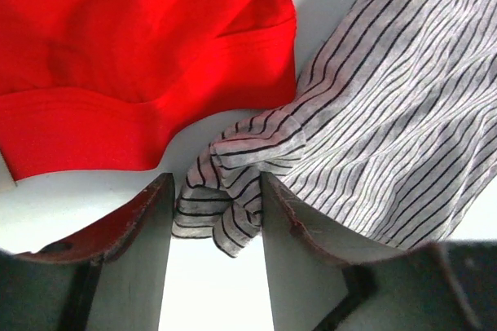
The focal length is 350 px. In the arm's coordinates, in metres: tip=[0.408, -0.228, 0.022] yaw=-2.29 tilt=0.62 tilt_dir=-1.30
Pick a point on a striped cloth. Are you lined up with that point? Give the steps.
Striped cloth: at (428, 82)
Spot straight below the gripper: (214, 180)
Offset right in the picture ~ 0.118 m
Offset up in the picture ~ 0.032 m
Picture right, in the arm's axes = (cos(yaw), sin(yaw)) = (cos(-2.29), sin(-2.29)) = (-0.659, -0.752)
Picture up, in the arm's axes = (-sin(yaw), cos(yaw)) = (0.752, -0.659)
Move = offset right * picture right + offset up * picture up = 0.118 * (-0.659, -0.752) + 0.032 * (0.752, -0.659) = (-0.054, -0.110) m
Goal = tip + move = (0.408, -0.228) + (-0.054, -0.110) = (0.354, -0.338) m
Length of the move = sqrt((-0.054)**2 + (-0.110)**2) = 0.123 m
Lined up (within 0.02 m)? 0.123 >= 0.02, so no
